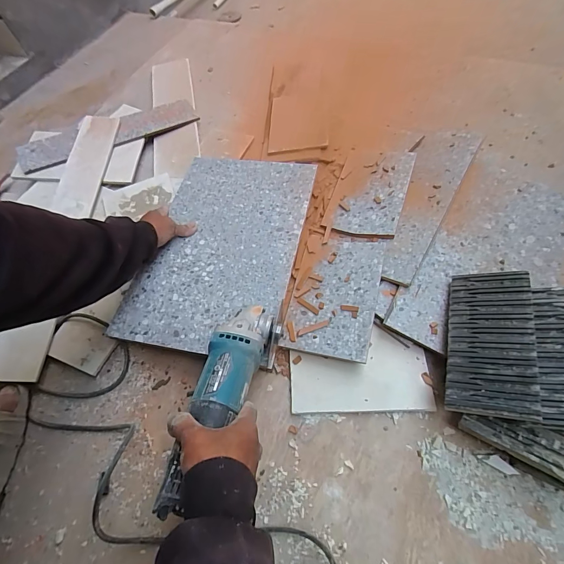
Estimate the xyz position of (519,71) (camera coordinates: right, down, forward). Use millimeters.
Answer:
(559, -494, 814)

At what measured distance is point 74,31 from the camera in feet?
3.70

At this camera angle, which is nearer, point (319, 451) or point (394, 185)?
point (319, 451)

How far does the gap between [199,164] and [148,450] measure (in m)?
0.51

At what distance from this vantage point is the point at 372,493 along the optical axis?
0.43m

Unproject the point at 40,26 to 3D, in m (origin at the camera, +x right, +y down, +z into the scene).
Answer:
(-0.736, -0.779, 1.056)

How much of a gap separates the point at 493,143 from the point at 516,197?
17.3cm

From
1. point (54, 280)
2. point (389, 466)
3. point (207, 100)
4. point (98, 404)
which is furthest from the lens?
point (207, 100)

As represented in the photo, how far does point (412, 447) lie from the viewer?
1.479 feet

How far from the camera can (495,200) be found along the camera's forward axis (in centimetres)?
60.1

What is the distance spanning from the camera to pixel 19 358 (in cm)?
55.0

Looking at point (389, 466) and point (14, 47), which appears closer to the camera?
point (389, 466)

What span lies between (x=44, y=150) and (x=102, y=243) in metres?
0.51

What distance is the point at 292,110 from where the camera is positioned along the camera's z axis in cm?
80.4

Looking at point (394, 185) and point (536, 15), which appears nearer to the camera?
point (394, 185)

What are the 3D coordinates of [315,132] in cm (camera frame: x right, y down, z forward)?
(7.1, -32.0, 74.0)

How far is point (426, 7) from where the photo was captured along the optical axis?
1.18m

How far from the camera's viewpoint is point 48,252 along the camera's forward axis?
1.119 feet

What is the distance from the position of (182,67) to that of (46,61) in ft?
1.49

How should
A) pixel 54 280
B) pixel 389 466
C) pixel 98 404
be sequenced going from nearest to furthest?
1. pixel 54 280
2. pixel 389 466
3. pixel 98 404

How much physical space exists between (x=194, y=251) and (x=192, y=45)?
0.85 m

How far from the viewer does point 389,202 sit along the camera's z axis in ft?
1.96

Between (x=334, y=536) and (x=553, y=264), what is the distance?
1.670ft
